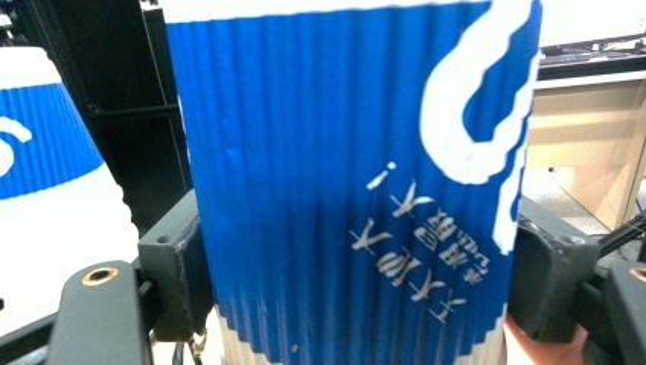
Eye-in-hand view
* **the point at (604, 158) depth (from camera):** 1.378 m
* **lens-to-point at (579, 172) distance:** 1.673 m
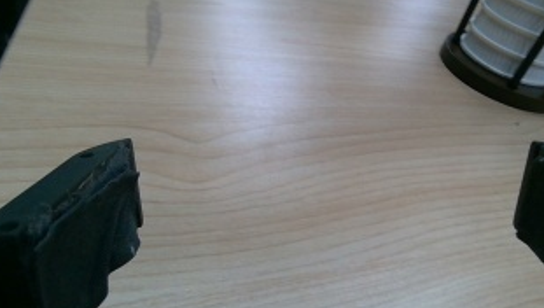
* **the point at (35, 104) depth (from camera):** 0.181 m
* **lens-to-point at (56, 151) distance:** 0.163 m
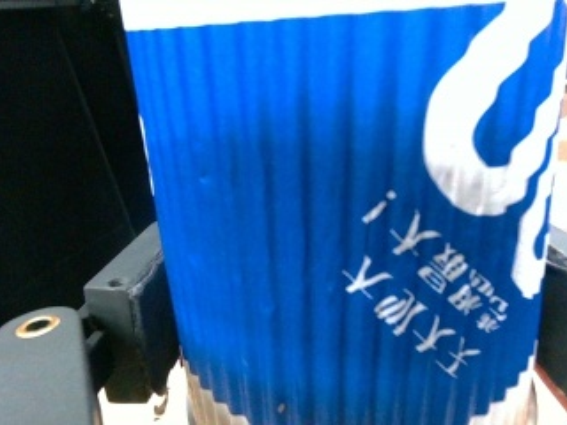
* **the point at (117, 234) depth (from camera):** 1.219 m
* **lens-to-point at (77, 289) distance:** 1.111 m
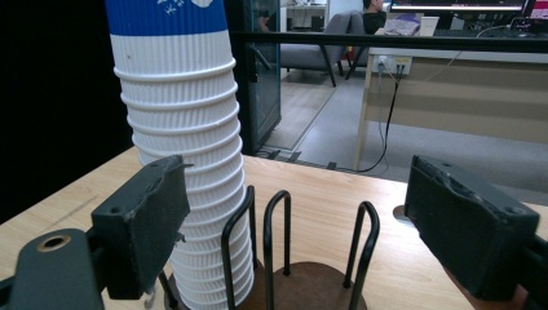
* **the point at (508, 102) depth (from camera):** 1.227 m
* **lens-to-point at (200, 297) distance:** 0.257 m
